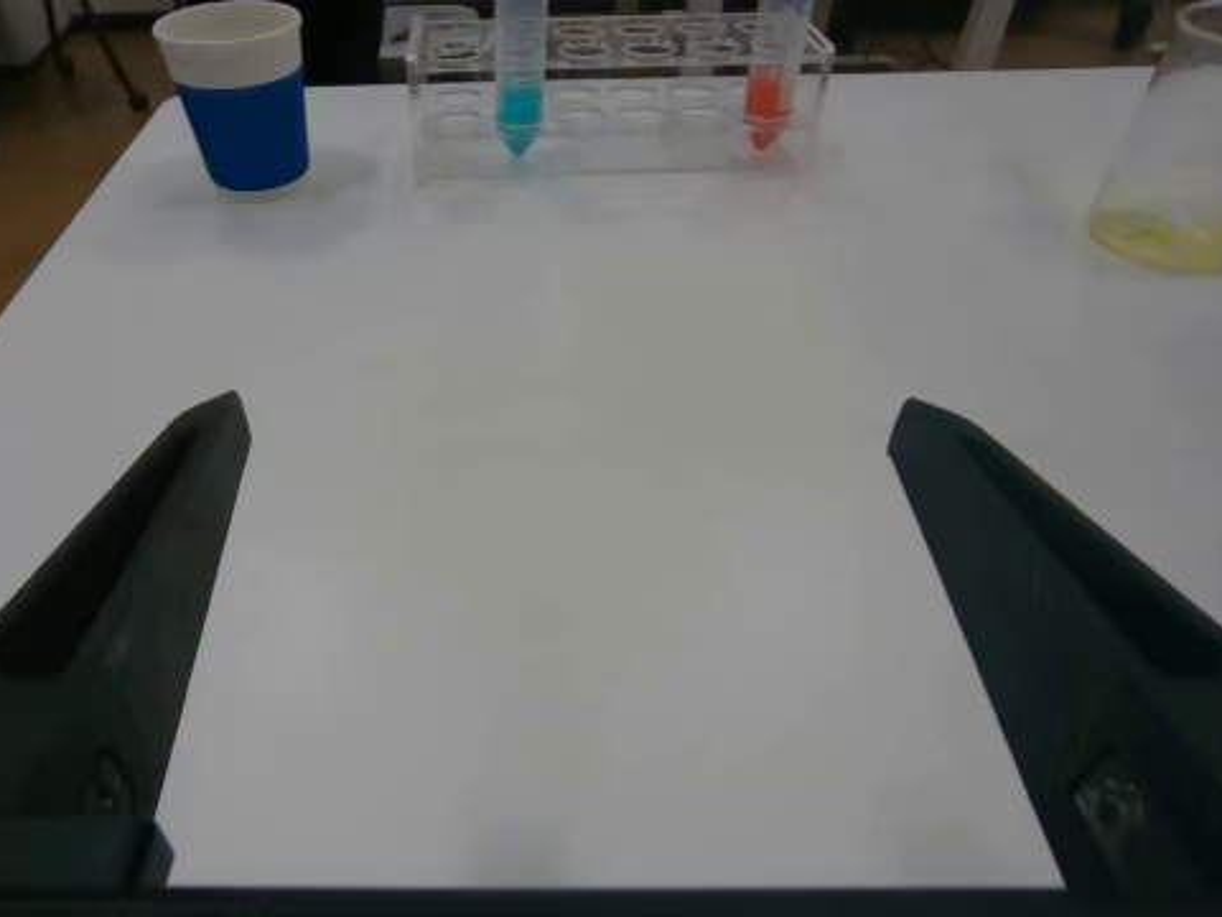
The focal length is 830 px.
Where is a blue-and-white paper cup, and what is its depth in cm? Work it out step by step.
Pixel: (260, 72)
Edge pixels: (184, 101), (303, 93)
Size in the image = sqrt((303 - 184)^2 + (101 - 93)^2) = 119 px
Actual size ≈ 6.3 cm
Distance = focal length * actual size / size in the image = 830 * 6.3 / 119 = 43.9 cm
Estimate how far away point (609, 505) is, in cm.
30.6
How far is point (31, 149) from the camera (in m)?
2.296
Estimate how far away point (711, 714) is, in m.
0.245
